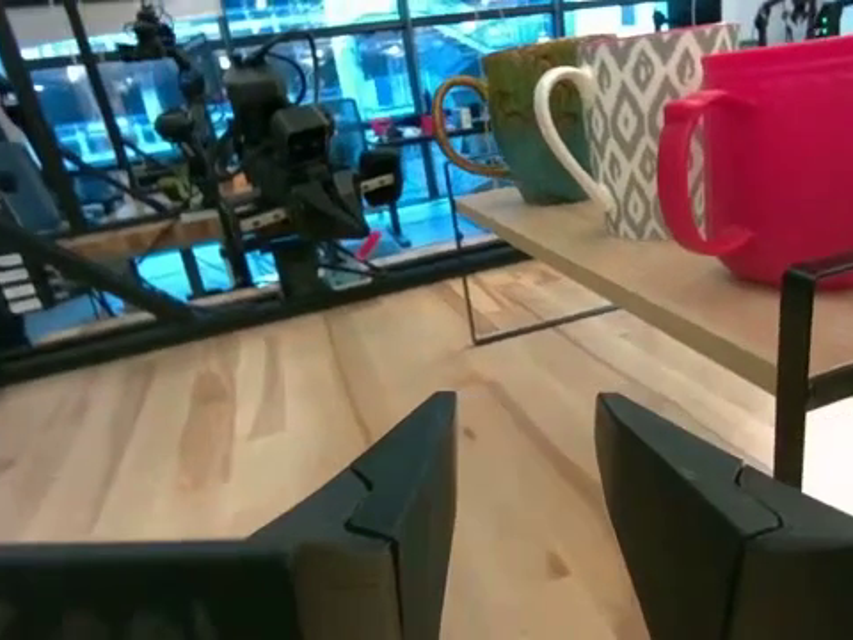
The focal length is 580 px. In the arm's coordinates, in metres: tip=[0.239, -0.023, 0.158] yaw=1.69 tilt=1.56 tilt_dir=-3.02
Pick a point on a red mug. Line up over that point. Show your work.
Red mug: pixel (827, 152)
Spot straight below the gripper: below the picture
Offset right in the picture ≈ 0.112 m
Offset up in the picture ≈ 0.113 m
Picture right, in the arm's axes = (cos(yaw), sin(yaw)) = (cos(1.69), sin(1.69)) = (-0.119, 0.993)
Picture up, in the arm's axes = (-sin(yaw), cos(yaw)) = (-0.993, -0.119)
Move = offset right * picture right + offset up * picture up = 0.112 * (-0.119, 0.993) + 0.113 * (-0.993, -0.119) = (-0.126, 0.098) m
Target = tip + move = (0.239, -0.023) + (-0.126, 0.098) = (0.113, 0.075) m
Length of the move = sqrt((-0.126)^2 + 0.098^2) = 0.160 m
Already lined up (within 0.02 m)? 0.160 >= 0.02, so no
